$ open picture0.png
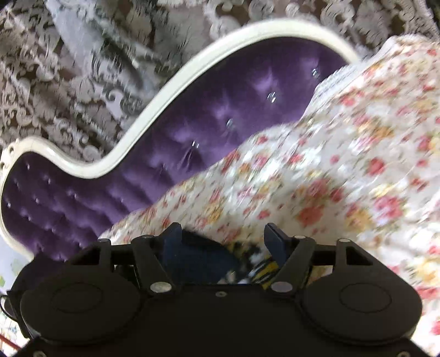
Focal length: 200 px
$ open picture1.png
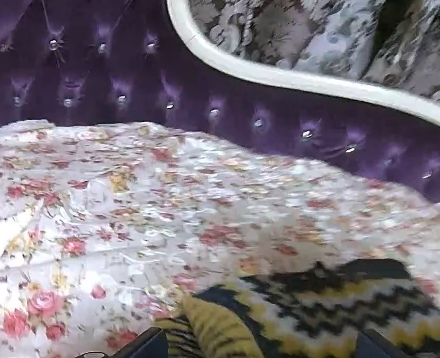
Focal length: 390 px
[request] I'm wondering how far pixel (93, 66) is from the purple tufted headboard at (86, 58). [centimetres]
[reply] Roughly 2.1 cm in a straight line.
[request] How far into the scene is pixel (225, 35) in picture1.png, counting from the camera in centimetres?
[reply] I'd say 75.3 cm.
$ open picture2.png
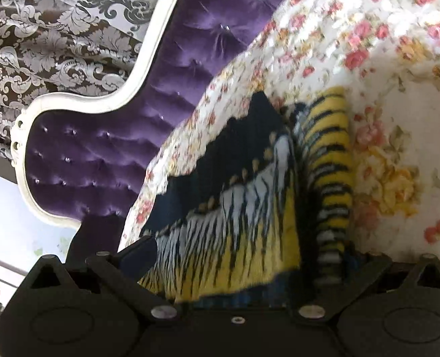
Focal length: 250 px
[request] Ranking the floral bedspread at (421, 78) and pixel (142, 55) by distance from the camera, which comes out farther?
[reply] pixel (142, 55)
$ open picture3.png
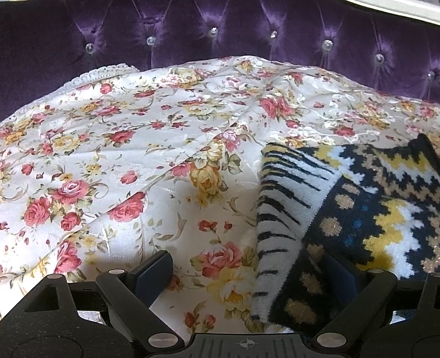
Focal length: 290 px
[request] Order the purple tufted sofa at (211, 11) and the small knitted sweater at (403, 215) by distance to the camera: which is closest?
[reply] That's the small knitted sweater.
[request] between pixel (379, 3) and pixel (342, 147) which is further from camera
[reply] I'd go with pixel (379, 3).
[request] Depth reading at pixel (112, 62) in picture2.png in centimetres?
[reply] Roughly 54.7 cm.
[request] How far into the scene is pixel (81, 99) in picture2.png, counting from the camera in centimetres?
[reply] That's 60.0 cm.
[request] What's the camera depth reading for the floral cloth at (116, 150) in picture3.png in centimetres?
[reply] It's 22.0 cm away.
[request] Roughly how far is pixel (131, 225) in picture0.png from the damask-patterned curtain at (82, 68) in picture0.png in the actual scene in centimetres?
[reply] roughly 37.8 cm
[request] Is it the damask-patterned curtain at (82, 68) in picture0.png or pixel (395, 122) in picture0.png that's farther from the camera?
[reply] The more distant is the damask-patterned curtain at (82, 68) in picture0.png.
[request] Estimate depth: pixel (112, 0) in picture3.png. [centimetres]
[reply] Roughly 36.6 cm from the viewpoint.
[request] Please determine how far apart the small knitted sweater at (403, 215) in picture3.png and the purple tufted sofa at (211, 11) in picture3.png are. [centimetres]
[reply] Just about 40.5 cm.
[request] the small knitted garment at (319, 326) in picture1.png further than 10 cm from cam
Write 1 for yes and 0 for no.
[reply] 1
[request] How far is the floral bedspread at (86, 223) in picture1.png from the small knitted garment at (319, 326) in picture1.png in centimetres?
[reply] approx 23.7 cm
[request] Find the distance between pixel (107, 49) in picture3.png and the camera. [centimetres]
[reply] The depth is 40.8 cm.
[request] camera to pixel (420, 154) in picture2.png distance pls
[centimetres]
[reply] Somewhere near 9.3 cm.
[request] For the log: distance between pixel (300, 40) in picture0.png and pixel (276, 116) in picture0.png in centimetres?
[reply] The distance is about 15.9 cm.
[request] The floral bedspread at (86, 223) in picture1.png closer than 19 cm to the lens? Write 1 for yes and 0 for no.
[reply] 0
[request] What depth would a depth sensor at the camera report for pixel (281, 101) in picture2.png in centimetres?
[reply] It's roughly 22.1 cm from the lens.
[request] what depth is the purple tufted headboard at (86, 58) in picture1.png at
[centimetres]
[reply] 69.0 cm or so.
